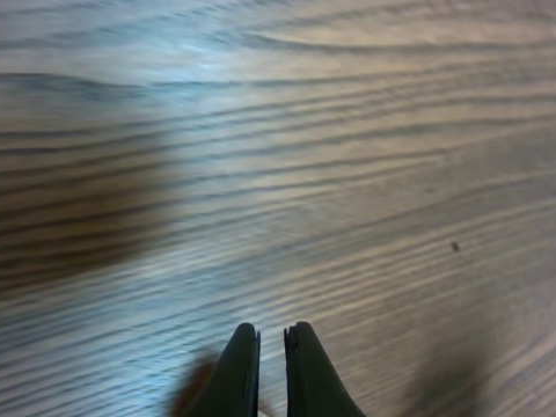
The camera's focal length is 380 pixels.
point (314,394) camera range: 6.1 centimeters.
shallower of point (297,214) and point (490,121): Point (297,214).
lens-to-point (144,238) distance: 11.8 centimeters.
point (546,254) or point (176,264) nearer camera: Point (176,264).
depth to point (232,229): 12.9 centimeters.
